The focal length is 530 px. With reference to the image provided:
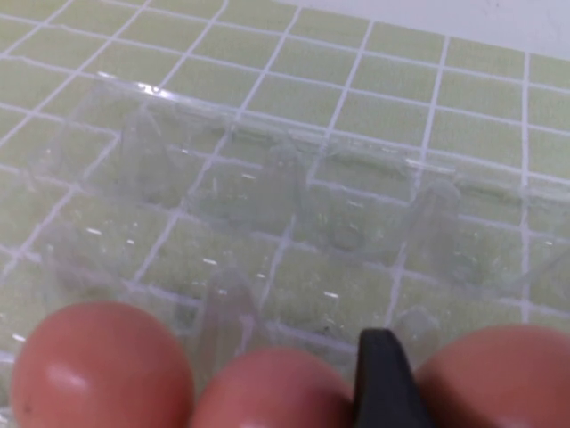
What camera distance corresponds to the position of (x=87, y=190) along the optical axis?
240 mm

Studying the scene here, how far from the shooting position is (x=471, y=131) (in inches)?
11.39

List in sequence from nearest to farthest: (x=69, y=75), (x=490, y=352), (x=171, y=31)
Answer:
(x=490, y=352) < (x=69, y=75) < (x=171, y=31)

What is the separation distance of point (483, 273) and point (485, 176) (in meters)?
0.061

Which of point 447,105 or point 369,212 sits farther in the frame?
point 447,105

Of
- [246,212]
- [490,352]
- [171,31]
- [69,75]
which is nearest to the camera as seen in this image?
[490,352]

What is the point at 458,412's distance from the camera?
0.332 feet

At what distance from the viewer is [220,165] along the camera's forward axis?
0.846 feet

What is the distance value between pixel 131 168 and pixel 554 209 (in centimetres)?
20.0

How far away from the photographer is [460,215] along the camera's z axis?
0.248 meters

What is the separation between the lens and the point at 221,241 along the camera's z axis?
8.94 inches

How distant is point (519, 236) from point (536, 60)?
146 mm

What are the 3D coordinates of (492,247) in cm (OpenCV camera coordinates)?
(9.5, 1.2, 23.6)

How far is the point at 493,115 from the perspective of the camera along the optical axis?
300 mm

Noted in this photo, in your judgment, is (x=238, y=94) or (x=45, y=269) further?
(x=238, y=94)

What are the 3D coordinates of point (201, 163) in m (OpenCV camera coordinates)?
(-0.036, -0.027, 0.257)

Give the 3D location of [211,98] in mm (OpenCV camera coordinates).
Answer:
(-36, -66, 291)

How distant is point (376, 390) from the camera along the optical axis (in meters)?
0.089

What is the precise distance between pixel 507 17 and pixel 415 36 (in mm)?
53

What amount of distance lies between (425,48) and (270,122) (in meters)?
0.122

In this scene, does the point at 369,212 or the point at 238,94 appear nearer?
the point at 369,212

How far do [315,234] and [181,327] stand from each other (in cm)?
7.1

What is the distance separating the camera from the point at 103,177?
24.6 centimetres
